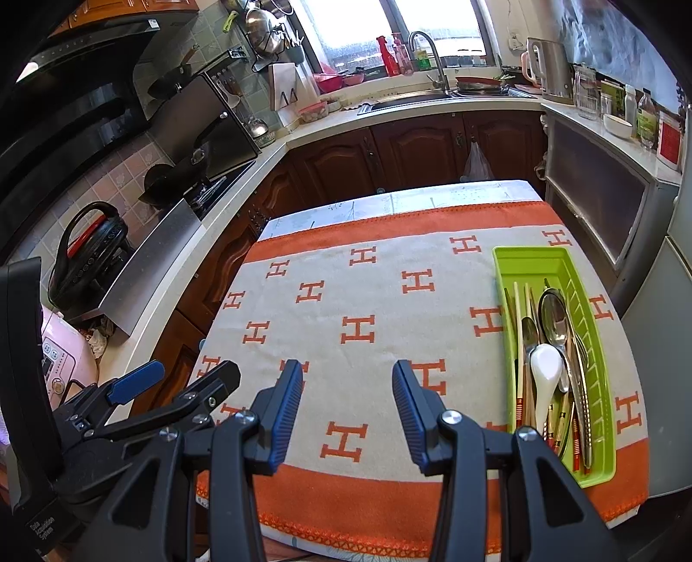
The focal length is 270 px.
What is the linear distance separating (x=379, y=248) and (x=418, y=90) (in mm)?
1229

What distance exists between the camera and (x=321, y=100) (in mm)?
1158

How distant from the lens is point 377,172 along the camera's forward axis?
99.0 centimetres

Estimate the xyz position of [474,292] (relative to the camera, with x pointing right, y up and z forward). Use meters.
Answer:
(0.172, 0.008, 0.328)

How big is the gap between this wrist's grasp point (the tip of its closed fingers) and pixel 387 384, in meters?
0.178

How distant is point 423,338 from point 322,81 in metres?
1.492

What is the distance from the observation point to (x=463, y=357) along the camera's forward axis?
0.277 meters

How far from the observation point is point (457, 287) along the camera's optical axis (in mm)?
342

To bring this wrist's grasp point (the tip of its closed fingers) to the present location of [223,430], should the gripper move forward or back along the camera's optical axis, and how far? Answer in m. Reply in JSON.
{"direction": "back", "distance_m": 0.059}

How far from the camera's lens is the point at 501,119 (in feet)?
2.332

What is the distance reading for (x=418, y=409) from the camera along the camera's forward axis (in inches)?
3.38

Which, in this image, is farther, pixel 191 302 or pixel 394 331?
pixel 191 302

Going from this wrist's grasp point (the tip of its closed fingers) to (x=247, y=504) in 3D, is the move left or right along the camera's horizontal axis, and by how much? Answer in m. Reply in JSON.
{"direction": "left", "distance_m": 0.025}

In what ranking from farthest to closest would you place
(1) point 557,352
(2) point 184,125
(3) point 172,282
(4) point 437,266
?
(2) point 184,125 > (3) point 172,282 > (4) point 437,266 > (1) point 557,352

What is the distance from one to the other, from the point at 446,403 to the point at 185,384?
0.500 meters

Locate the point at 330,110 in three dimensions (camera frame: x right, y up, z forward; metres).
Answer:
(-0.087, 0.979, 1.128)

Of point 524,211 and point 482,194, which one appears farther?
point 482,194

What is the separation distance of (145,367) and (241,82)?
126.2cm

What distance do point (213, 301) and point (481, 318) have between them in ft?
1.832

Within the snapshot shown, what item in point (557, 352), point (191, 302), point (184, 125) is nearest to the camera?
point (557, 352)

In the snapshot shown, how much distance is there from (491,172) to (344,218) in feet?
2.436

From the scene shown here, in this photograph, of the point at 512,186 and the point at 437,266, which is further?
the point at 512,186

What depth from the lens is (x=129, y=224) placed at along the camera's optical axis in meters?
0.741

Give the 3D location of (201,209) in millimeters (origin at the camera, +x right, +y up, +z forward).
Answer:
(-420, 255, 653)

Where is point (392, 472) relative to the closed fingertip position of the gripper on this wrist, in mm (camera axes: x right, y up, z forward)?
(44, -139, 92)

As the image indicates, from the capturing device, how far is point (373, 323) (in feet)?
1.151

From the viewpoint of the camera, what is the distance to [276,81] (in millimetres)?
825
